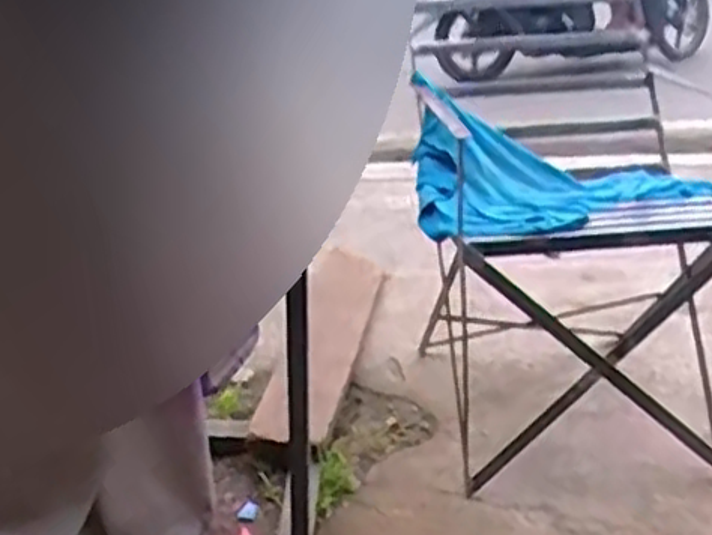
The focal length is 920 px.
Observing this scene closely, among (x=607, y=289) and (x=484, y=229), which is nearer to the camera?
(x=484, y=229)

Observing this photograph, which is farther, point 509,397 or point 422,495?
point 509,397

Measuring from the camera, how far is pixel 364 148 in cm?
105.6

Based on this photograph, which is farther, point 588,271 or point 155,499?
point 588,271

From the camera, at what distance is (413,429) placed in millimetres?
1641

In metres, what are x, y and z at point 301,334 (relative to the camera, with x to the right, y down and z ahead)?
(-0.069, 0.084, 1.156)

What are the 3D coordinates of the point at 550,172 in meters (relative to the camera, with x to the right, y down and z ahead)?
(0.319, -0.156, 1.540)

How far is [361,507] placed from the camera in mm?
1429

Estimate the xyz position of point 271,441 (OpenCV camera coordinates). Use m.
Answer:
(-0.144, 0.294, 1.556)

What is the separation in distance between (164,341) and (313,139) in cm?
26.5

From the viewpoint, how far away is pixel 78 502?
1.239 metres

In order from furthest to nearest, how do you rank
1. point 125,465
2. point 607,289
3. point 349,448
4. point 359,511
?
point 607,289 > point 349,448 > point 359,511 > point 125,465

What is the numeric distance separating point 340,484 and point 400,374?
46.6 cm

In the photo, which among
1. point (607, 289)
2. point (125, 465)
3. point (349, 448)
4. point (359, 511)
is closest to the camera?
point (125, 465)

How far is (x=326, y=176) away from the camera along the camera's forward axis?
3.263ft

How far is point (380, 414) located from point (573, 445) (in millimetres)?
347

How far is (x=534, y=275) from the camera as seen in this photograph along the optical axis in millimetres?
2111

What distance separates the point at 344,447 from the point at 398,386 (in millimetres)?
348

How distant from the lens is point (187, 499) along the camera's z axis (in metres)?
1.323

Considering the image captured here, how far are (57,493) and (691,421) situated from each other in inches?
45.42

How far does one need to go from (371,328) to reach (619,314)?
0.490 meters

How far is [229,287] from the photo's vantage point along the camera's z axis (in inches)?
34.87

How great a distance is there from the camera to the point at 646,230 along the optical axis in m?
1.377
